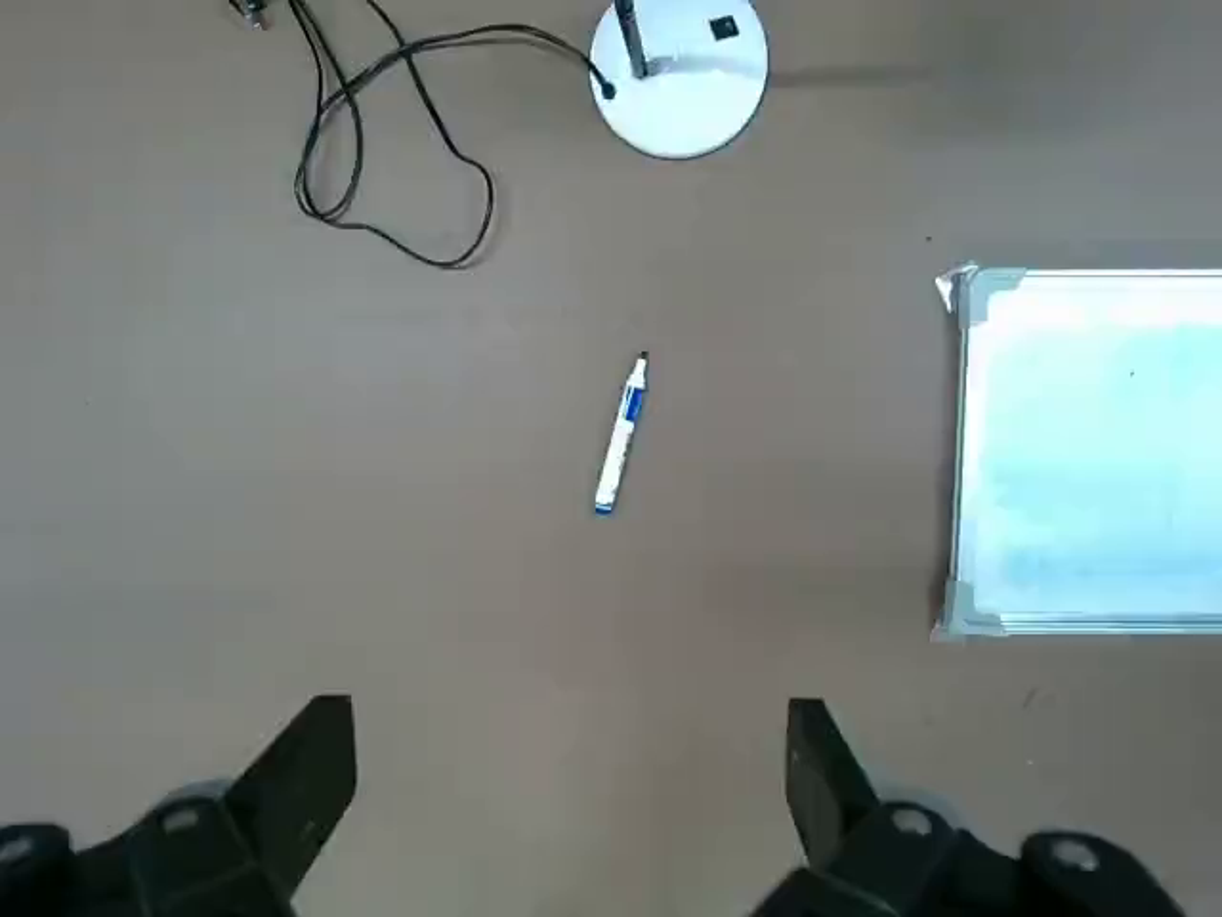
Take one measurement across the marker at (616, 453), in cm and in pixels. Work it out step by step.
Actual span ~ 13.7 cm
Edge pixels: (600, 515), (644, 353)
Span in the image = sqrt((644 - 600)**2 + (515 - 353)**2) = 168 px
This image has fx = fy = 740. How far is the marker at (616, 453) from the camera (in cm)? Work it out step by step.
Distance from the camera = focal length * actual span / span in the image = 740 * 13.7 / 168 = 60.3 cm
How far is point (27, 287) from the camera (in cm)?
62.2
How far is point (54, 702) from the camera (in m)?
0.655
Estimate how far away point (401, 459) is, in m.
0.624
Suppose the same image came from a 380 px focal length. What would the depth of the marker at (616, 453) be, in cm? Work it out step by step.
Distance from the camera = focal length * actual span / span in the image = 380 * 13.7 / 168 = 31.0 cm
